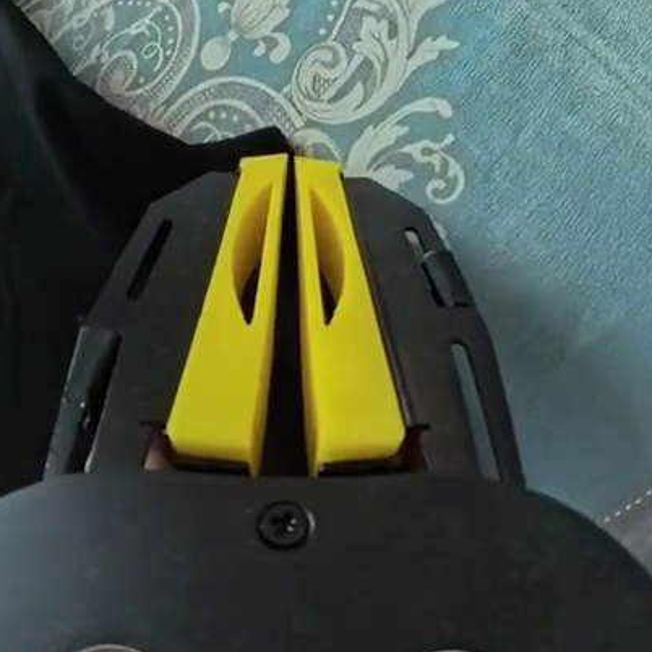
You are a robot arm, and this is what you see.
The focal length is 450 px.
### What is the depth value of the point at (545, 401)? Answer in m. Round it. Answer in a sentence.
The camera sees the point at (545, 401) at a depth of 0.20 m.

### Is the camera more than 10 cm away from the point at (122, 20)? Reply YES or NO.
YES

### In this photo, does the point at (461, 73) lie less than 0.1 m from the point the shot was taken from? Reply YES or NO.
NO

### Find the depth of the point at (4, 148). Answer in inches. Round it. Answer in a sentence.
The range from the camera to the point at (4, 148) is 10 in.

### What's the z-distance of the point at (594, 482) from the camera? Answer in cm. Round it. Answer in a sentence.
Measured from the camera, the point at (594, 482) is 20 cm away.

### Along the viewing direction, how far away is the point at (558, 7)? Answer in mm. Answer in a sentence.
The distance from the camera to the point at (558, 7) is 173 mm.

